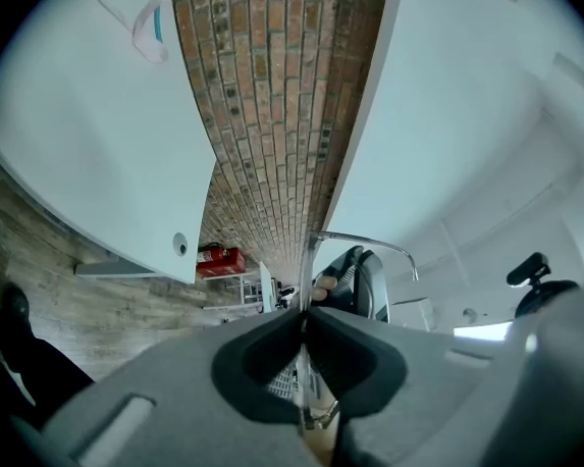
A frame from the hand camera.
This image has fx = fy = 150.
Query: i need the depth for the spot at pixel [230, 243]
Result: 1542 mm
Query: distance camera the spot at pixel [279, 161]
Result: 792 mm
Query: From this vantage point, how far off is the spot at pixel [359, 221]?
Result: 1251 mm
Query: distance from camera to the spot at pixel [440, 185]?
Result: 875 mm
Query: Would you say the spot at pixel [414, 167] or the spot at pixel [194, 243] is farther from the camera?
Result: the spot at pixel [414, 167]
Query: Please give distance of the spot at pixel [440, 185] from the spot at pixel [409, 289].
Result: 2356 mm
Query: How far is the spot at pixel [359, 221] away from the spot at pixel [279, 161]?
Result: 847 mm
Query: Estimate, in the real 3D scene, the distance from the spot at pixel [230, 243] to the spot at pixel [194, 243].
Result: 1122 mm
